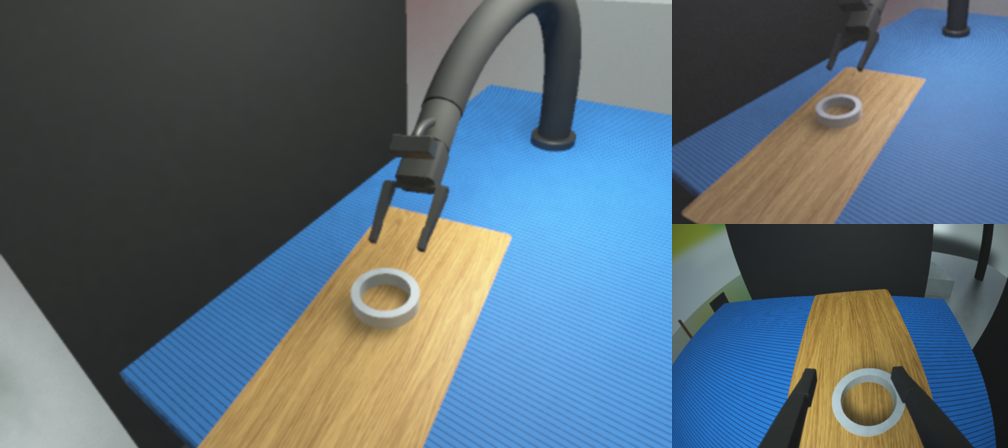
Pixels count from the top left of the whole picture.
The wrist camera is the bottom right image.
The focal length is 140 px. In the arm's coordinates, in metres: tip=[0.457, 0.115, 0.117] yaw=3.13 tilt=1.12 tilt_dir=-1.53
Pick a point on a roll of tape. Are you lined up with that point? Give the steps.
Roll of tape: at (858, 379)
Going straight down, the gripper lands at: (858, 410)
Offset right in the image: about 0.004 m
Offset up in the image: about 0.044 m
Image right, in the arm's axes = (cos(yaw), sin(yaw)) = (cos(3.13), sin(3.13)) = (-1.000, 0.012)
Image up, in the arm's axes = (-sin(yaw), cos(yaw)) = (-0.012, -1.000)
Move = offset right * image right + offset up * image up = 0.004 * (-1.000, 0.012) + 0.044 * (-0.012, -1.000) = (-0.005, -0.044) m
New position = tip + move = (0.457, 0.115) + (-0.005, -0.044) = (0.452, 0.071) m
Distance to move = sqrt((-0.005)^2 + (-0.044)^2) = 0.044 m
Lined up (within 0.02 m)? 0.044 >= 0.02, so no
